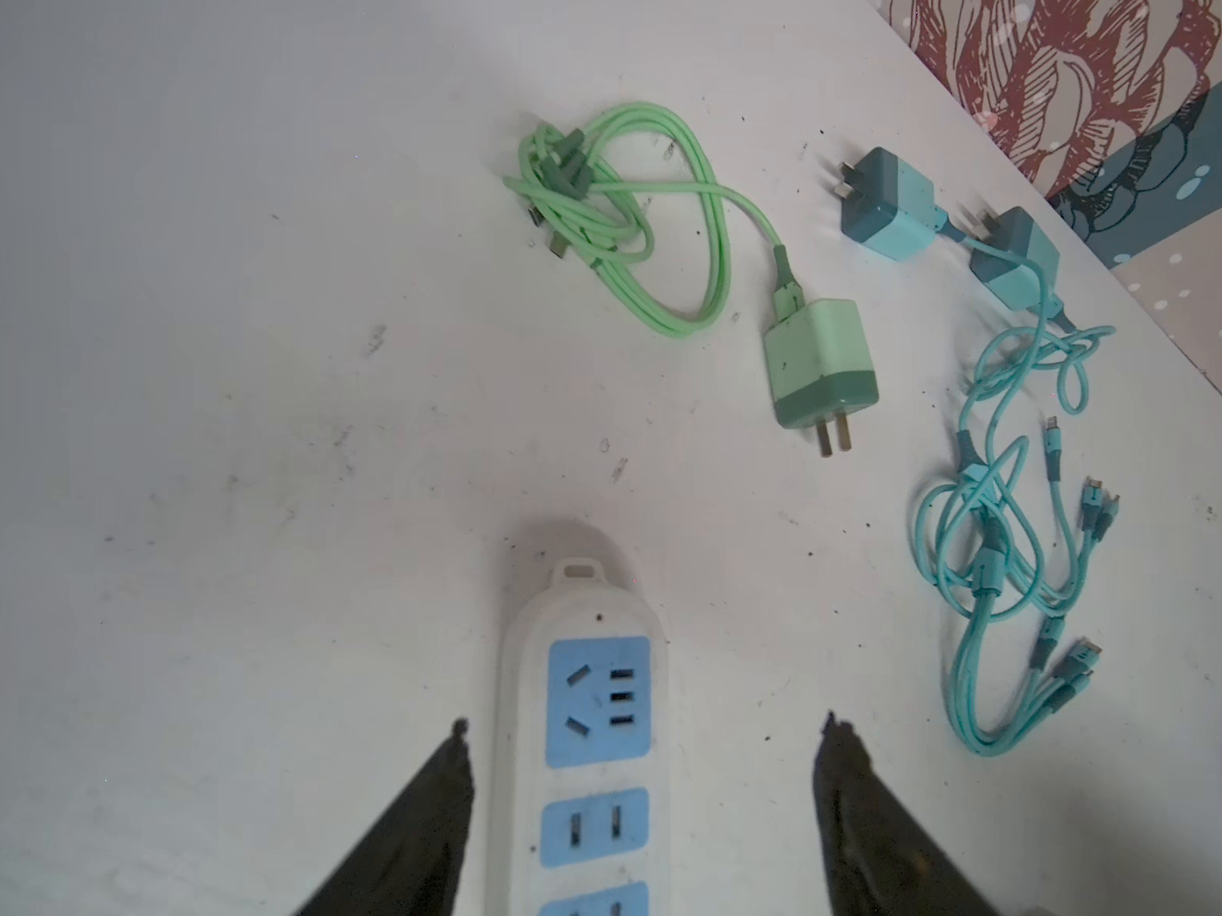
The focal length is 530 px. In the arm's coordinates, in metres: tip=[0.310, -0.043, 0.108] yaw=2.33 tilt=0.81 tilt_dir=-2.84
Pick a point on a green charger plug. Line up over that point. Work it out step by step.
Green charger plug: at (822, 378)
Where the gripper would land: (531, 694)
Error right in the picture ≈ 0.115 m
Error up in the picture ≈ 0.108 m
Picture right, in the arm's axes = (cos(yaw), sin(yaw)) = (cos(2.33), sin(2.33)) = (-0.688, 0.725)
Picture up, in the arm's axes = (-sin(yaw), cos(yaw)) = (-0.725, -0.688)
Move = error right × picture right + error up × picture up = 0.115 × (-0.688, 0.725) + 0.108 × (-0.725, -0.688) = (-0.157, 0.009) m
New position = tip + move = (0.310, -0.043) + (-0.157, 0.009) = (0.153, -0.034) m
Length of the move = √((-0.157)² + 0.009²) = 0.157 m
Lined up before moving (within 0.02 m)? 0.157 ≥ 0.02, so no
